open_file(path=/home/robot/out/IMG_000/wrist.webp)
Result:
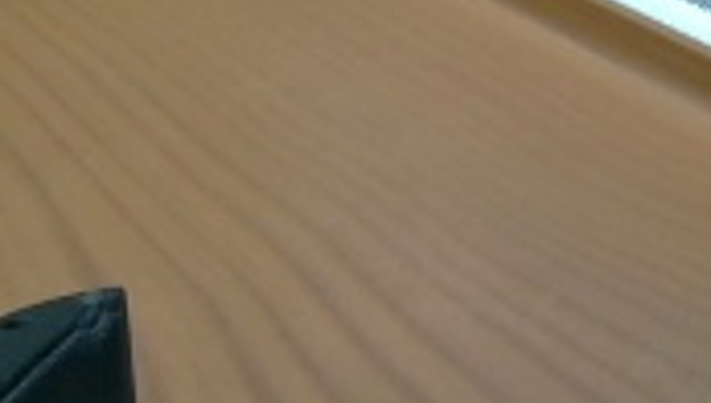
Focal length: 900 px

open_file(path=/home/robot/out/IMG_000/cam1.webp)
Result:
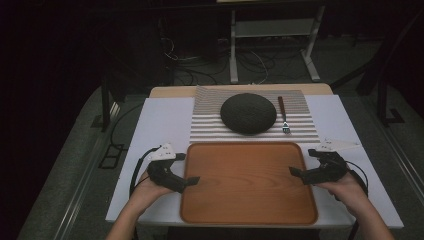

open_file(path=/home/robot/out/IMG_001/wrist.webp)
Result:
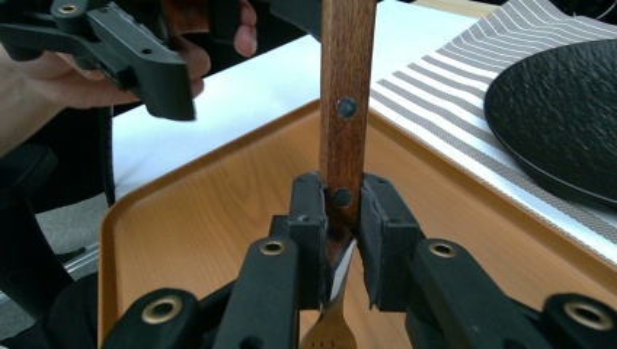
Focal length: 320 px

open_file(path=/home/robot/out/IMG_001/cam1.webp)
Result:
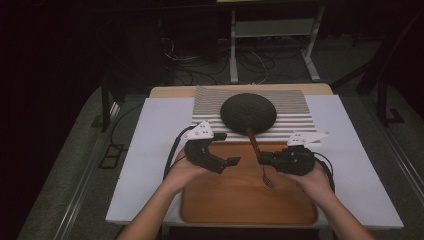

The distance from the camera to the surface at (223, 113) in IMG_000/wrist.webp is 0.221 metres.
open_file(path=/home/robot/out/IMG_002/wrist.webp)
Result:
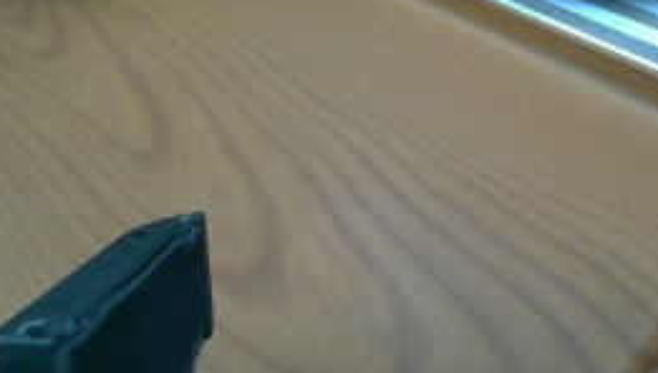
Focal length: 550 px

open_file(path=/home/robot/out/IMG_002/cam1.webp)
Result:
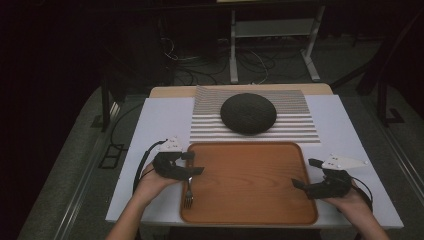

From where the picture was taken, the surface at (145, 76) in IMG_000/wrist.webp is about 0.235 metres away.
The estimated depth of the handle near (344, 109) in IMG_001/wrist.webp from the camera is 0.078 metres.
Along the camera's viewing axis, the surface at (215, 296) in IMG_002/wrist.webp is 0.162 metres out.
